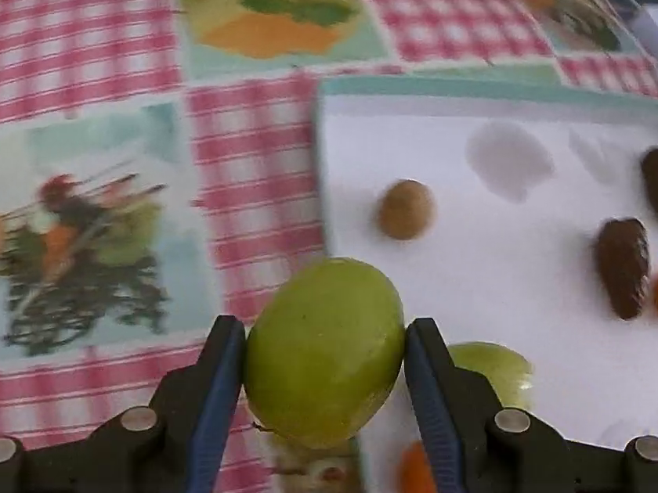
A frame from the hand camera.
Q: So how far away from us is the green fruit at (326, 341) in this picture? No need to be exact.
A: 10 cm.
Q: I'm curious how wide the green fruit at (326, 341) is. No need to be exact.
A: 4 cm.
